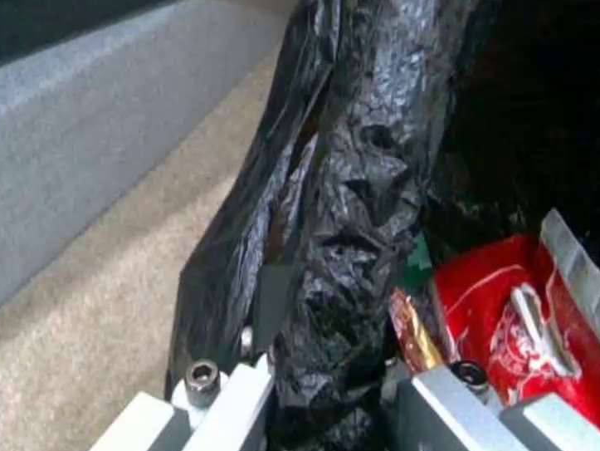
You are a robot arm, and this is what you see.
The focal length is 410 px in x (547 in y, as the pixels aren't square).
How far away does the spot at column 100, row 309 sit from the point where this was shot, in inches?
around 17.2 inches
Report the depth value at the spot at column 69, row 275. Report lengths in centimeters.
around 44.8 centimeters
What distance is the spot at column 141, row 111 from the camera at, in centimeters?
around 46.7 centimeters
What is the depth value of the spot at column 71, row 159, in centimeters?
around 40.4 centimeters
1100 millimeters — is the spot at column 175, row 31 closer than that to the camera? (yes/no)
yes
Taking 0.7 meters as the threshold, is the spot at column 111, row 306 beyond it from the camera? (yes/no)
no
